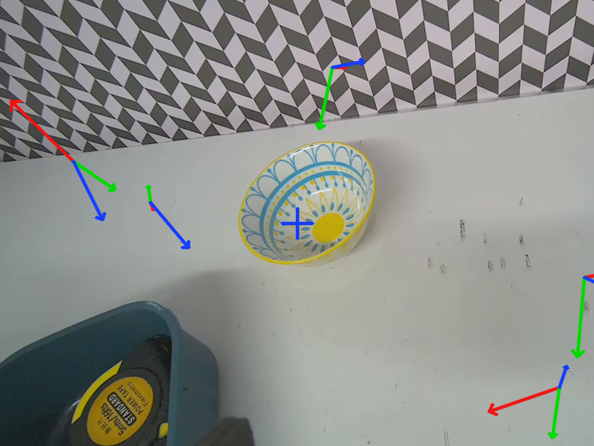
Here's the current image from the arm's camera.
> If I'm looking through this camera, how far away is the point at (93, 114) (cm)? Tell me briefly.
55.1 centimeters.
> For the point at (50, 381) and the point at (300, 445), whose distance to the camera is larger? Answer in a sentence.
I think the point at (50, 381).
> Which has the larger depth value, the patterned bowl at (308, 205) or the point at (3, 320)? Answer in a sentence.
The more distant is the point at (3, 320).
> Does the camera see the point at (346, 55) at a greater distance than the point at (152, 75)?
No
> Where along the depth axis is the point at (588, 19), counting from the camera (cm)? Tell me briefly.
Estimated at 29.2 centimeters.
